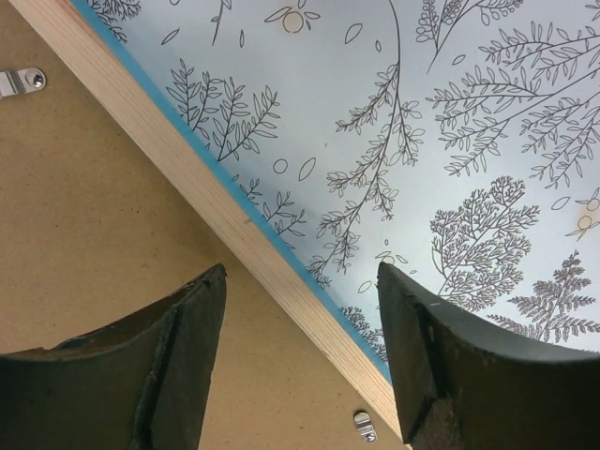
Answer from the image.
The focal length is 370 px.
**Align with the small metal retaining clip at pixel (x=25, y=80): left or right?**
Left.

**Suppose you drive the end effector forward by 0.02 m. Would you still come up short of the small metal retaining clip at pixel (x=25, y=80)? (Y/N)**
Y.

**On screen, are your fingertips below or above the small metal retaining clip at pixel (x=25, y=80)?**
Below.

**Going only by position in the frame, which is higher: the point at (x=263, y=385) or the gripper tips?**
The gripper tips.

